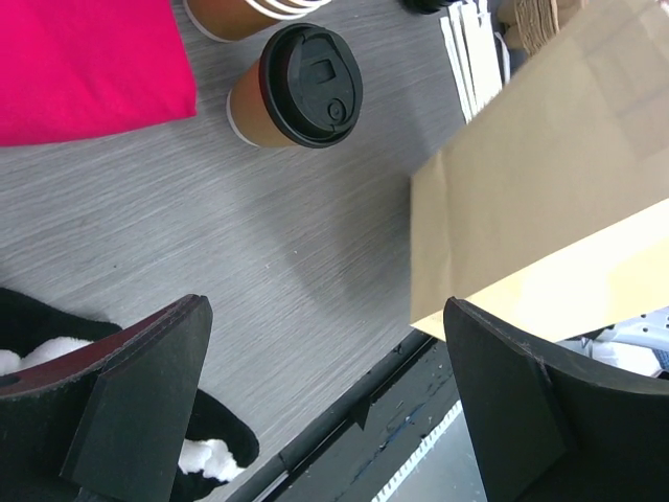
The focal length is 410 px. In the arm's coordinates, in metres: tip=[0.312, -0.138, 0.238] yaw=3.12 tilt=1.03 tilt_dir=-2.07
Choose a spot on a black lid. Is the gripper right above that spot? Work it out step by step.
Black lid: at (309, 72)
Where the gripper would land: (154, 273)
Offset right in the image: about 0.074 m
Offset up in the image: about 0.144 m
Image right, in the arm's axes = (cos(yaw), sin(yaw)) = (cos(3.12), sin(3.12)) = (-1.000, 0.022)
Image up, in the arm's axes = (-sin(yaw), cos(yaw)) = (-0.022, -1.000)
Move = offset right * image right + offset up * image up = 0.074 * (-1.000, 0.022) + 0.144 * (-0.022, -1.000) = (-0.077, -0.142) m
Target = tip + move = (0.312, -0.138) + (-0.077, -0.142) = (0.235, -0.280) m
Distance to move = sqrt((-0.077)^2 + (-0.142)^2) = 0.162 m
Lined up (within 0.02 m)? 0.162 >= 0.02, so no
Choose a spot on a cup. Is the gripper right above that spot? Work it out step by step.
Cup: at (224, 20)
Where the gripper would land: (154, 273)
Offset right in the image: about 0.035 m
Offset up in the image: about 0.192 m
Image right, in the arm's axes = (cos(yaw), sin(yaw)) = (cos(3.12), sin(3.12)) = (-1.000, 0.022)
Image up, in the arm's axes = (-sin(yaw), cos(yaw)) = (-0.022, -1.000)
Move = offset right * image right + offset up * image up = 0.035 * (-1.000, 0.022) + 0.192 * (-0.022, -1.000) = (-0.039, -0.191) m
Target = tip + move = (0.312, -0.138) + (-0.039, -0.191) = (0.273, -0.329) m
Distance to move = sqrt((-0.039)^2 + (-0.191)^2) = 0.195 m
Lined up (within 0.02 m)? 0.195 >= 0.02, so no
